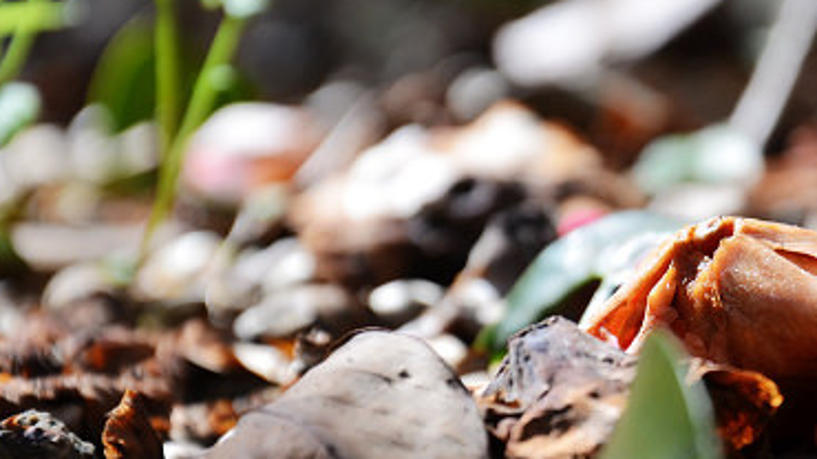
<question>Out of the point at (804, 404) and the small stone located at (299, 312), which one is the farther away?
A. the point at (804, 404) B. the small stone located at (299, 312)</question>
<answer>B</answer>
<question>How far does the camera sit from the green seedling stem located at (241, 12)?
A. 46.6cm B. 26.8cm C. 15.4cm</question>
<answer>B</answer>
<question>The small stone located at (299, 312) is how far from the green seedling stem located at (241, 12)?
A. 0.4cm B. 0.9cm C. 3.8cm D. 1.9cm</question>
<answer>C</answer>
